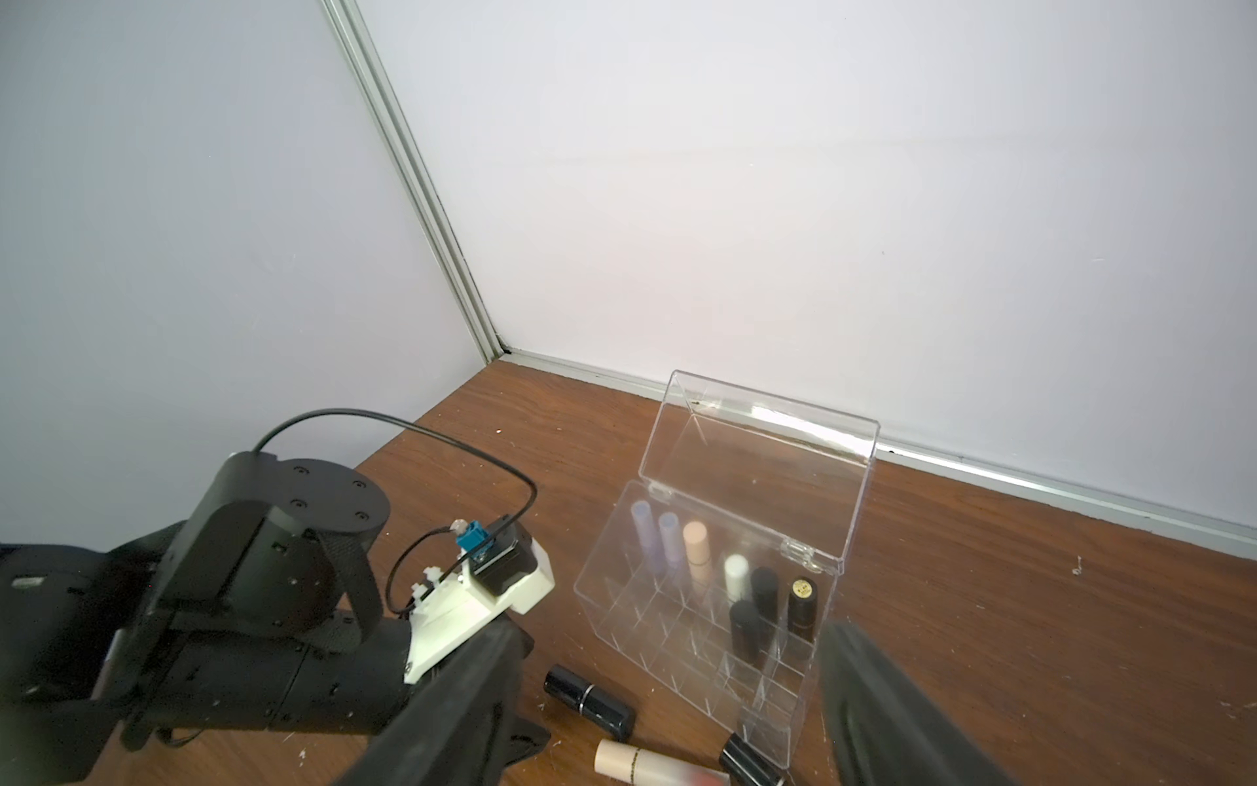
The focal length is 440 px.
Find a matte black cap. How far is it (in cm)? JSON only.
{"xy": [569, 686], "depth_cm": 35.2}
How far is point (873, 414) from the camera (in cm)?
48.9
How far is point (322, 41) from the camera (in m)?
0.536
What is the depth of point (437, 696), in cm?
7.0
